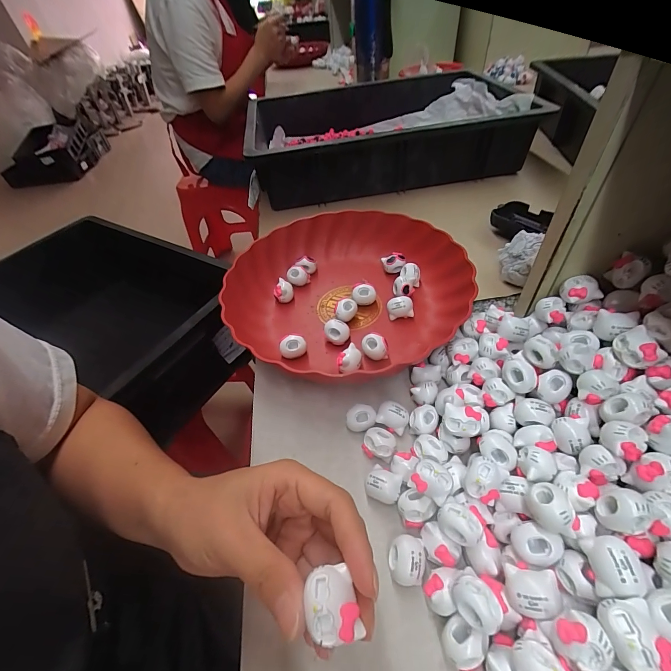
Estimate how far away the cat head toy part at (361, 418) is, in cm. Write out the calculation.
Edges: (345, 418), (375, 418)
Real size ≈ 2.4 cm
Size in the image = 375 − 345 = 30 px
Focal length ≈ 330 px
Distance = focal length × real size / size in the image = 330 × 2.4 / 30 = 26.4 cm
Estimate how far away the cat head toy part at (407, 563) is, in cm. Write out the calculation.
Edges: (407, 534), (407, 587)
Real size ≈ 3.3 cm
Size in the image = 587 − 534 = 53 px
Distance = focal length × real size / size in the image = 330 × 3.3 / 53 = 20.5 cm
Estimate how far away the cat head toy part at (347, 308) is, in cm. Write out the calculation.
Edges: (347, 297), (347, 323)
Real size ≈ 2.6 cm
Size in the image = 323 − 297 = 26 px
Distance = focal length × real size / size in the image = 330 × 2.6 / 26 = 33.0 cm
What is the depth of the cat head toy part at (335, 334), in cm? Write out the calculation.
Edges: (336, 318), (336, 346)
Real size ≈ 2.7 cm
Size in the image = 346 − 318 = 28 px
Distance = focal length × real size / size in the image = 330 × 2.7 / 28 = 31.8 cm
